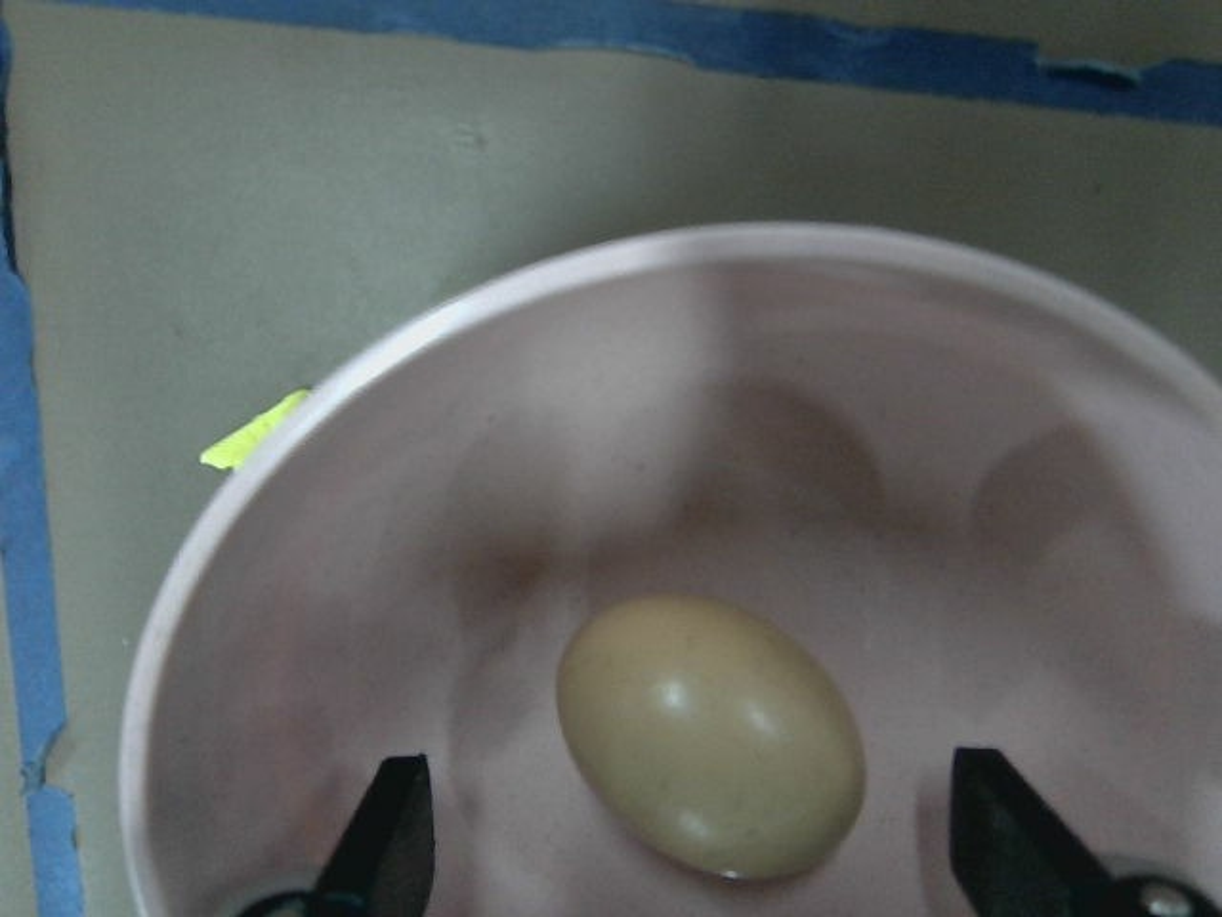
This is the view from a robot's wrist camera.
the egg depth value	5.6 in
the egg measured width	2.2 in
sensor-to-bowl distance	5.8 in
